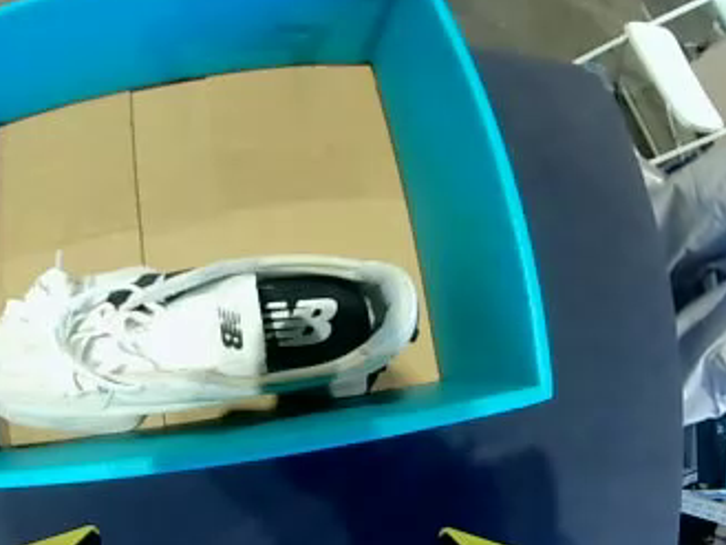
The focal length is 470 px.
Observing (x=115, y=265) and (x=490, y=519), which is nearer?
(x=115, y=265)

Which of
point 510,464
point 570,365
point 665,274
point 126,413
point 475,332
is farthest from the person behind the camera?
point 665,274

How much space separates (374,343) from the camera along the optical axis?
0.238 meters

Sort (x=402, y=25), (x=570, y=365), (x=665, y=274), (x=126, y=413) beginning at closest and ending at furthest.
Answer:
(x=126, y=413), (x=402, y=25), (x=570, y=365), (x=665, y=274)

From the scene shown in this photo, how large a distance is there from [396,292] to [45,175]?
298mm

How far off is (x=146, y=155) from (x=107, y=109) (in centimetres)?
6.3

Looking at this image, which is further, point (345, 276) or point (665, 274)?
point (665, 274)

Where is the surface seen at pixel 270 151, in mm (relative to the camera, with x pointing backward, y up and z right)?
(-361, 99, -70)

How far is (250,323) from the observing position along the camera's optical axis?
226 mm

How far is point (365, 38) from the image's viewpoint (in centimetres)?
36.4

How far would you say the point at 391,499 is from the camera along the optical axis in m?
0.327

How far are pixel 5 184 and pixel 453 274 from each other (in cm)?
36.4

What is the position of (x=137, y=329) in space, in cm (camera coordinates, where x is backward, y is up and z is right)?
(-22.5, -2.8, -11.9)

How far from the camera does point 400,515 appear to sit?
1.069 feet

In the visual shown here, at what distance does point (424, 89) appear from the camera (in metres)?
0.315

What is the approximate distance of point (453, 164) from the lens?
29.7cm

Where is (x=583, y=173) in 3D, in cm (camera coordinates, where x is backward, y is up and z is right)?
(-44.7, 11.3, 23.4)

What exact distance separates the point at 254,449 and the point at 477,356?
0.166 m

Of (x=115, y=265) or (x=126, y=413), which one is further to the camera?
(x=115, y=265)

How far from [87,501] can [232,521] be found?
115 millimetres

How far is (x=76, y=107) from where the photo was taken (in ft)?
1.085

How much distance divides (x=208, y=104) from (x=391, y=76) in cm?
15.2

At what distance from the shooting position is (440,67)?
11.25 inches
